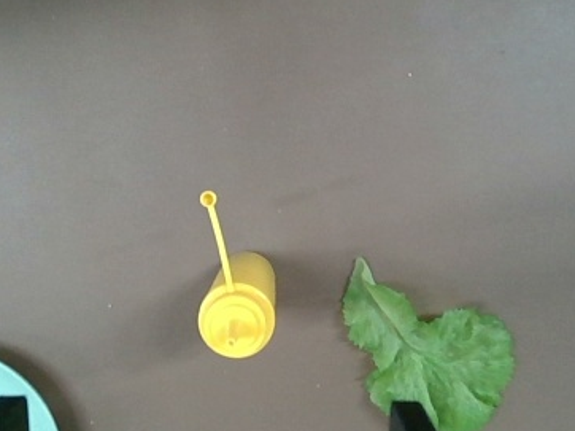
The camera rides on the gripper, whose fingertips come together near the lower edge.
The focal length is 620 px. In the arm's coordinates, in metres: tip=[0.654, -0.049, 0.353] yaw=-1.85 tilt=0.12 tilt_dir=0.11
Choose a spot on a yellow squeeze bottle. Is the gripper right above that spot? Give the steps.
Yellow squeeze bottle: pixel (239, 312)
Spot straight below the gripper: (252, 283)
Error right in the image ≈ -0.007 m
Error up in the image ≈ -0.013 m
Image right, in the arm's axes = (cos(yaw), sin(yaw)) = (cos(-1.85), sin(-1.85)) = (-0.276, -0.961)
Image up, in the arm's axes = (-sin(yaw), cos(yaw)) = (0.961, -0.276)
Move = error right × image right + error up × image up = -0.007 × (-0.276, -0.961) + (-0.013) × (0.961, -0.276) = (-0.011, 0.010) m
Goal = tip + move = (0.654, -0.049) + (-0.011, 0.010) = (0.643, -0.039) m
Distance to move = √((-0.011)² + 0.010²) = 0.015 m
Lined up (within 0.02 m)? 0.015 < 0.02, so yes
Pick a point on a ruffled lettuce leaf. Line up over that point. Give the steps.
Ruffled lettuce leaf: pixel (432, 360)
Spot straight below the gripper: (252, 283)
Error right in the image ≈ 0.143 m
Error up in the image ≈ -0.084 m
Image right, in the arm's axes = (cos(yaw), sin(yaw)) = (cos(-1.85), sin(-1.85)) = (-0.276, -0.961)
Image up, in the arm's axes = (-sin(yaw), cos(yaw)) = (0.961, -0.276)
Move = error right × image right + error up × image up = 0.143 × (-0.276, -0.961) + (-0.084) × (0.961, -0.276) = (-0.120, -0.114) m
Goal = tip + move = (0.654, -0.049) + (-0.120, -0.114) = (0.534, -0.163) m
Distance to move = √((-0.120)² + (-0.114)²) = 0.166 m
Lined up before moving (within 0.02 m)? 0.166 ≥ 0.02, so no
